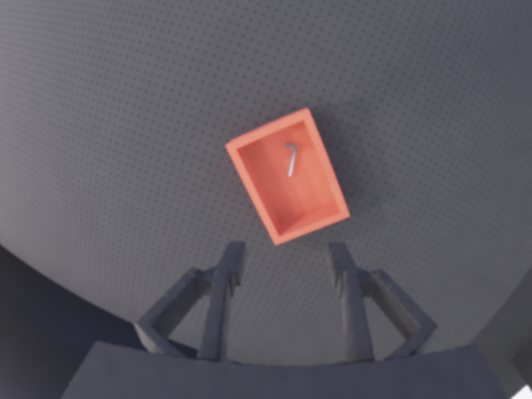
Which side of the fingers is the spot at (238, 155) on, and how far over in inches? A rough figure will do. left 2
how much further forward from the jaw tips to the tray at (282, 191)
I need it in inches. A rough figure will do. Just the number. 6
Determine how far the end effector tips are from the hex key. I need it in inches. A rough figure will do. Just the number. 6
